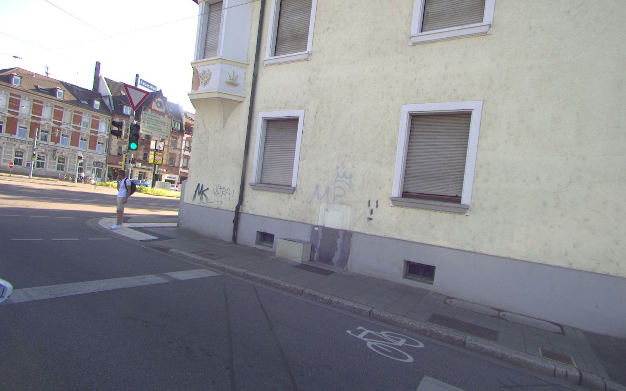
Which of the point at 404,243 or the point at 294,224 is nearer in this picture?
the point at 404,243

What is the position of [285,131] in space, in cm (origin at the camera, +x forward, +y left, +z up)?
(864, 79, 188)

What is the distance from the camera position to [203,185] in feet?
32.3

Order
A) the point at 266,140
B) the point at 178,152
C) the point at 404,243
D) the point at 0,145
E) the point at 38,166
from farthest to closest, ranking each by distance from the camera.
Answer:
the point at 178,152, the point at 38,166, the point at 0,145, the point at 266,140, the point at 404,243

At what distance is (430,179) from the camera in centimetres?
661

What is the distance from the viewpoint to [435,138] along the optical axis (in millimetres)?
6625

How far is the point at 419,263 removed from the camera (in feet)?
21.1

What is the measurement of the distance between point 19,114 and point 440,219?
58.9 m

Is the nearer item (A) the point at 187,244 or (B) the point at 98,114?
(A) the point at 187,244

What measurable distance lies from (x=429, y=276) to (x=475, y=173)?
3.75 m

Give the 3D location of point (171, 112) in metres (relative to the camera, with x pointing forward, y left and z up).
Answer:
(66.40, 29.49, 18.15)

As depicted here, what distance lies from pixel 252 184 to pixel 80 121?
2207 inches

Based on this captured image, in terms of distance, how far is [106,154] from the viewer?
54.2 metres

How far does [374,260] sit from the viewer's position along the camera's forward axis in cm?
691

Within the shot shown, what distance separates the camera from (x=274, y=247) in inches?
327

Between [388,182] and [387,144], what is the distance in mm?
793

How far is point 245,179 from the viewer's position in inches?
353

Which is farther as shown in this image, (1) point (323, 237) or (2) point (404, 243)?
(1) point (323, 237)

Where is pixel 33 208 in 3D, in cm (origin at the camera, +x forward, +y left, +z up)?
(1155, 1010, -14)

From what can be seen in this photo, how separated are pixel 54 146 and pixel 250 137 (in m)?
54.1

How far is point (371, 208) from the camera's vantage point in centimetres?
708

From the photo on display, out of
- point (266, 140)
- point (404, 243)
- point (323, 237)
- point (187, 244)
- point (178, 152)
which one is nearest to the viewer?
point (404, 243)

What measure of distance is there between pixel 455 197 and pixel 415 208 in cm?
80
